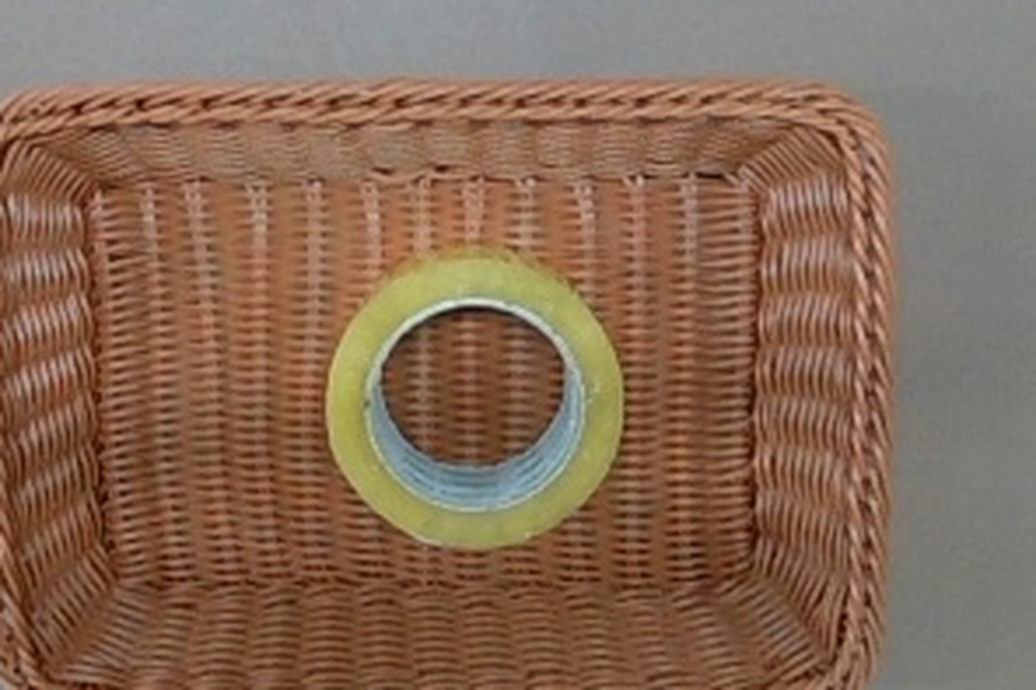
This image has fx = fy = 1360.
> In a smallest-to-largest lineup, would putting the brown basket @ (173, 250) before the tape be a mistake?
yes
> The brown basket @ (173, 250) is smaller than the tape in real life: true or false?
false
